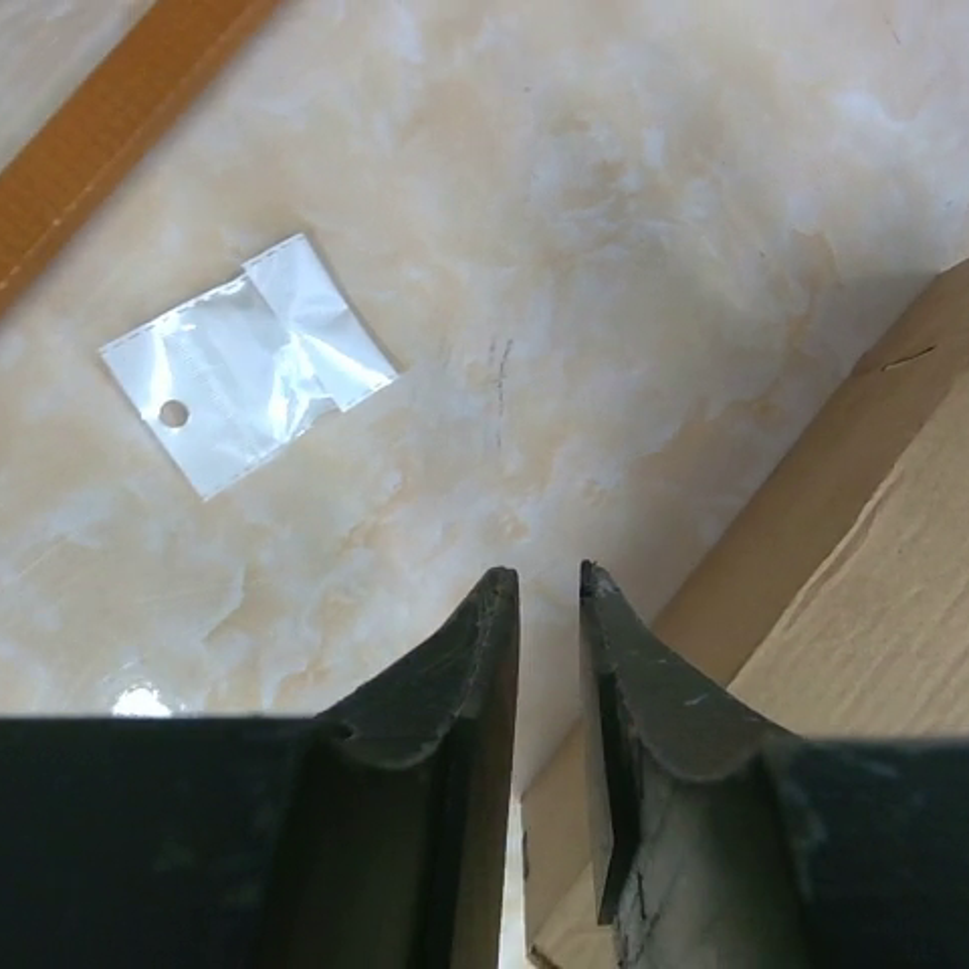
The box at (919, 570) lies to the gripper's right.
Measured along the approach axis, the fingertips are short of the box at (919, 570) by 1.7cm.
